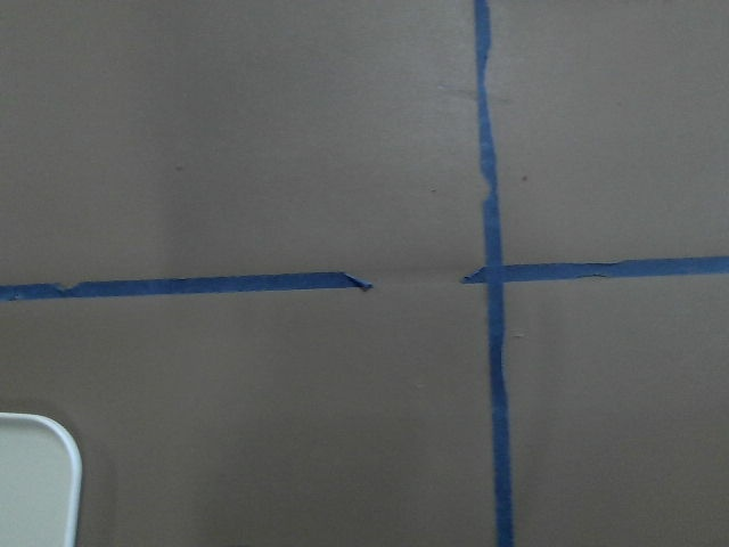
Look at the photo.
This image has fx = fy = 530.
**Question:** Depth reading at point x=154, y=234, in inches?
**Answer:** The depth is 13.1 inches.

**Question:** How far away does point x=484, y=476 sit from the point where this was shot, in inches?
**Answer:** The camera is 11.9 inches from point x=484, y=476.

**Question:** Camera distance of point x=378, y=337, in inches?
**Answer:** Estimated at 12.4 inches.

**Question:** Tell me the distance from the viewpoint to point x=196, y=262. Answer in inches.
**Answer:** Point x=196, y=262 sits about 12.9 inches away.

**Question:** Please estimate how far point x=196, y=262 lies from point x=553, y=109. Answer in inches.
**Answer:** Somewhere around 9.5 inches.

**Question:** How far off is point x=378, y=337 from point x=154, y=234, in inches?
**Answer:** Just about 6.1 inches.

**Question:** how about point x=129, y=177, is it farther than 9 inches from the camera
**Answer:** Yes

